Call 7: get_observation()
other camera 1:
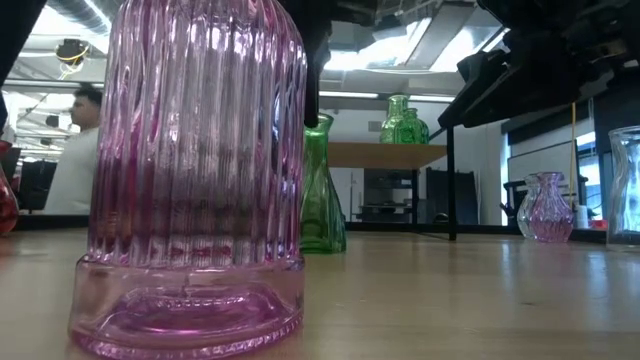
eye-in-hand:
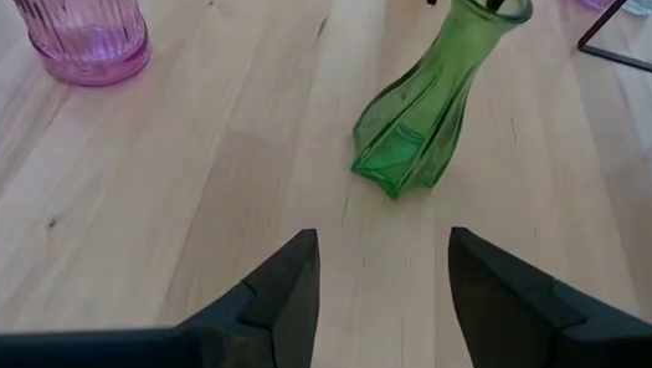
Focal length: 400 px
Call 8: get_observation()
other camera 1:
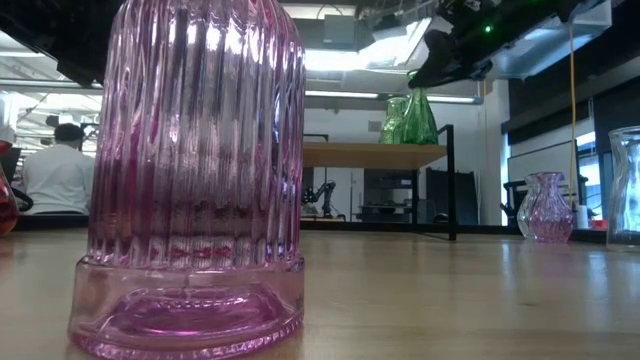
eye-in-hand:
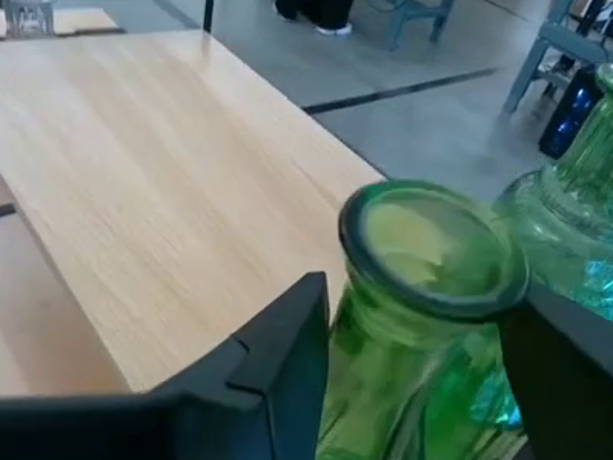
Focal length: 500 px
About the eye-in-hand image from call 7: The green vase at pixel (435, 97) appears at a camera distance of 8 inches.
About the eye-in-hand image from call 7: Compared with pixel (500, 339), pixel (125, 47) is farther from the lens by 7 inches.
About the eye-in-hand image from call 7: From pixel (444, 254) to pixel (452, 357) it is 2 inches.
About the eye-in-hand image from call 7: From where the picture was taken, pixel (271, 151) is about 10 inches away.
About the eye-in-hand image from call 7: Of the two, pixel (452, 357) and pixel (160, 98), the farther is pixel (160, 98).
